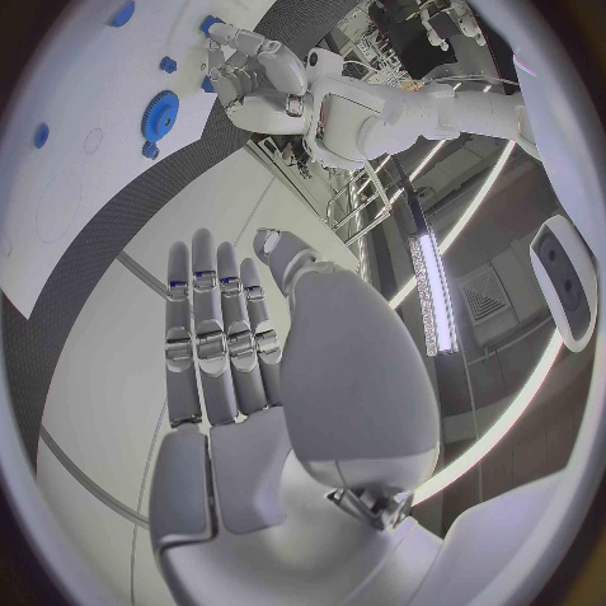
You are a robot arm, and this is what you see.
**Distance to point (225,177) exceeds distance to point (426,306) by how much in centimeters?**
53.4 cm

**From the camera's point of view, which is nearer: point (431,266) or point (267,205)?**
point (431,266)

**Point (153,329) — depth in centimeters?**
87.6 cm

